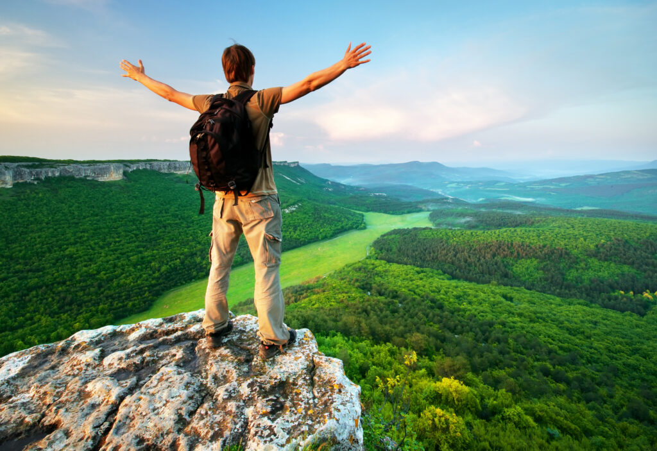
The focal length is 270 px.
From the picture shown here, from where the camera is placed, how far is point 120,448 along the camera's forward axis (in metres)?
2.52

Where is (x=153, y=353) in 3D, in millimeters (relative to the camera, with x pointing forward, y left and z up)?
(3830, 2511, -1827)

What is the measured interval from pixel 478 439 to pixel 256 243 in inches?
423

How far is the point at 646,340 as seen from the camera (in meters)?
26.9

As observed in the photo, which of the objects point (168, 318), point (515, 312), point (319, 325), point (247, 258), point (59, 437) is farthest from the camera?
point (247, 258)

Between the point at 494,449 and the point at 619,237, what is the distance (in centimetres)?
7595

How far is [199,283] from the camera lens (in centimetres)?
3262

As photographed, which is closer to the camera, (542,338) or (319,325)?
(319,325)

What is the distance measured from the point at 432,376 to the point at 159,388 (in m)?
15.5

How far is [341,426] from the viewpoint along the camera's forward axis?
289 centimetres

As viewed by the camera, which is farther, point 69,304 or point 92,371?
point 69,304

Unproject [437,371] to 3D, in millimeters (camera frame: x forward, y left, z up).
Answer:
(15016, -6136, -8170)

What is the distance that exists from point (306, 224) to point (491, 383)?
53.5m

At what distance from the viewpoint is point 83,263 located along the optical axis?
92.9 ft

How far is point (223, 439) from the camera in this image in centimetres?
271

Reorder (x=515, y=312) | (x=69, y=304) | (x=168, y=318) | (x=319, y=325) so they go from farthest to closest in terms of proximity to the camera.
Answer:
(x=515, y=312) > (x=69, y=304) > (x=319, y=325) > (x=168, y=318)

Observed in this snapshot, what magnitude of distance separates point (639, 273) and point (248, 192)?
75051 millimetres

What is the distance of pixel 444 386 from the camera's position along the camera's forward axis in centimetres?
1127

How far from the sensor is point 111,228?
36312 millimetres

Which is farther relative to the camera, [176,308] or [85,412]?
[176,308]

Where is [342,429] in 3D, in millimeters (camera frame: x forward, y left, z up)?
(2875, -155, -2191)

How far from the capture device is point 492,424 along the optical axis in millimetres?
10844

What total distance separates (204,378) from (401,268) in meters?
42.6
